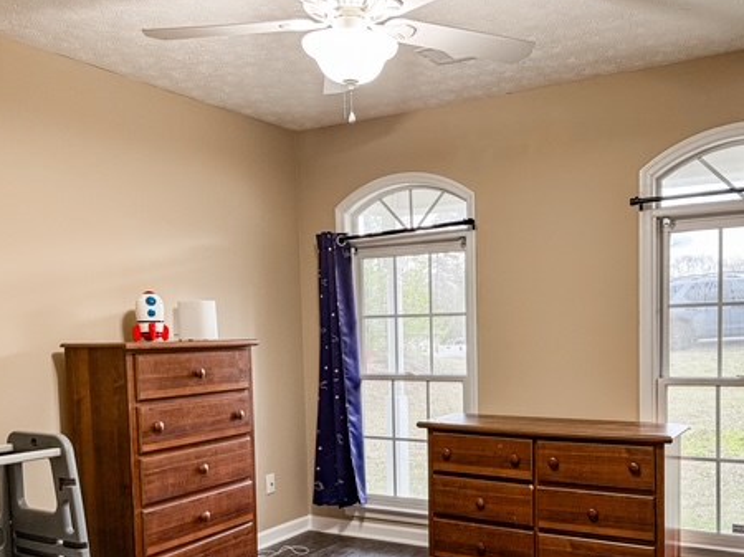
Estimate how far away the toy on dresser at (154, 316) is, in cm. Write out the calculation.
Edge pixels: (151, 290), (151, 341)
True size ≈ 25.1 cm
Apparent size = 341 - 290 = 51 px
Focal length ≈ 740 px
Distance from the camera = focal length × true size / apparent size = 740 × 25.1 / 51 = 364.2 cm
